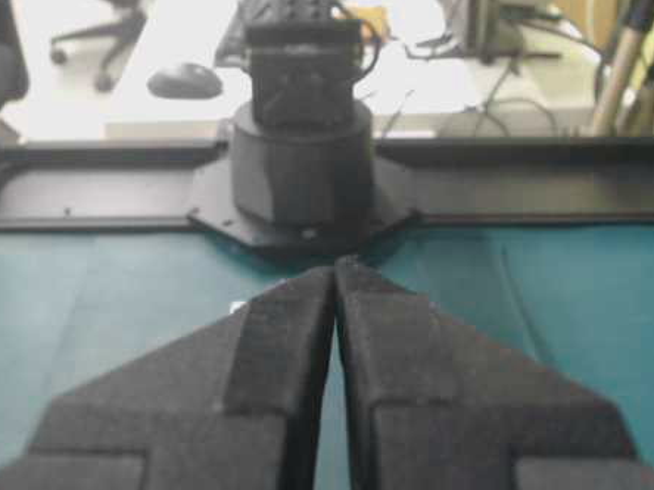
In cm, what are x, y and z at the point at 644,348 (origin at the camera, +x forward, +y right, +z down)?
(62.5, 20.6, 6.7)

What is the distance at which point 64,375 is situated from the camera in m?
0.581

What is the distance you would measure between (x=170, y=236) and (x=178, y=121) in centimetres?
47.2

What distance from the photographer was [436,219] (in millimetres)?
757

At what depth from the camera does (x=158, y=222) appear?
0.743 metres

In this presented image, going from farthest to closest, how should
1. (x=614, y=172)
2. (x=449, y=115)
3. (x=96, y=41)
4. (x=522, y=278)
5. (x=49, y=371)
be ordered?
(x=96, y=41)
(x=449, y=115)
(x=614, y=172)
(x=522, y=278)
(x=49, y=371)

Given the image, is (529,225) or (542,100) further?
(542,100)

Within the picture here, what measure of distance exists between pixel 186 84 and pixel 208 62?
0.119m

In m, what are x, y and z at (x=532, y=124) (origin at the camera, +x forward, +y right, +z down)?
(1.333, 0.283, -0.167)

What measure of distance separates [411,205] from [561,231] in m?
0.122

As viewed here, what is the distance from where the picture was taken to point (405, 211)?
2.411 ft

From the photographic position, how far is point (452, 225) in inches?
29.81

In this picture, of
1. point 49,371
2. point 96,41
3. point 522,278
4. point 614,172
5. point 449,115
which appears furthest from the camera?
point 96,41

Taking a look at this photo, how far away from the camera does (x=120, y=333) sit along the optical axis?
0.620 metres

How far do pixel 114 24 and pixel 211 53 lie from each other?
1703 mm

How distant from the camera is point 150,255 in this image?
71.0 cm

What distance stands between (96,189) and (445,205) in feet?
0.979

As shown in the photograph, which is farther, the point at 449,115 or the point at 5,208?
the point at 449,115

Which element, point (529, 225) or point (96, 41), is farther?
point (96, 41)

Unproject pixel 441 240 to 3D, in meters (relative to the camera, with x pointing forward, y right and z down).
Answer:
(0.739, 0.088, -0.003)

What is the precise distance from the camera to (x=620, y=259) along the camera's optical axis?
2.380 feet

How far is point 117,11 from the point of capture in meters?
3.104

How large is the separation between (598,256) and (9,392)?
0.433m
